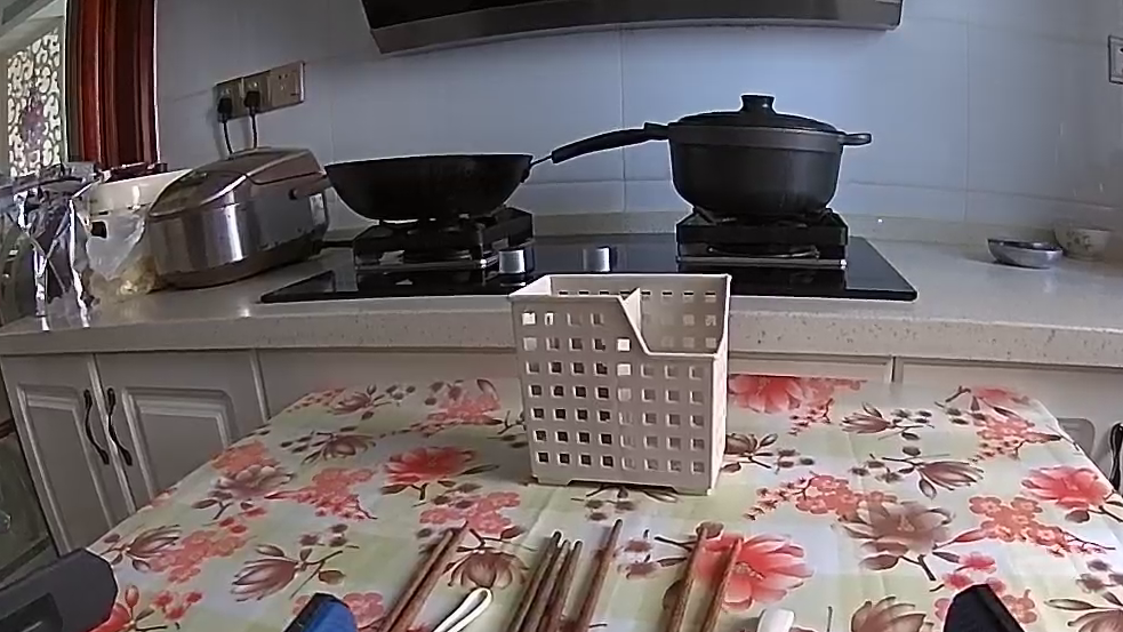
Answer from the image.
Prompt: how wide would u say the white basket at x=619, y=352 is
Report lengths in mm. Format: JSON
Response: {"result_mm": 147}

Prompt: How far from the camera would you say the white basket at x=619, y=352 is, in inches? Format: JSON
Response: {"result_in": 19.2}

